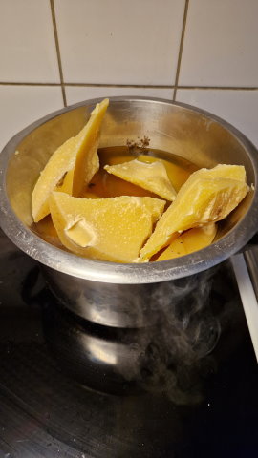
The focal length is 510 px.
> Please tell me the depth of the white ceramic tile at 113,92 as seen from the camera. (in cm) Roughly is fine.
roughly 69 cm
> Next: overall length of the white ceramic tile at 113,92. (in cm) Roughly is fine.
roughly 14 cm
